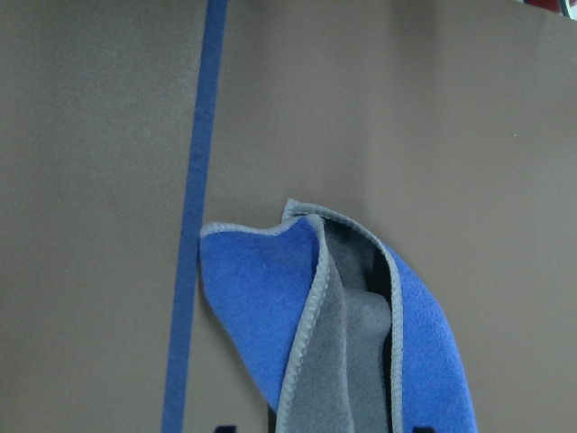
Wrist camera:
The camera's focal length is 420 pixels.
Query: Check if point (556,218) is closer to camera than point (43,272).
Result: No
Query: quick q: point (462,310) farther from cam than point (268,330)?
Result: Yes
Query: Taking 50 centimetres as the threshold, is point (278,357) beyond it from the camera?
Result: No
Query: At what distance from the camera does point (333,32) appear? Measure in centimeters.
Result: That's 24.8 centimetres.
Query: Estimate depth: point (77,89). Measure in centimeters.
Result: Maybe 20.3 centimetres.
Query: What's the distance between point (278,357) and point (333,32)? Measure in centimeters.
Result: About 18.6 centimetres.
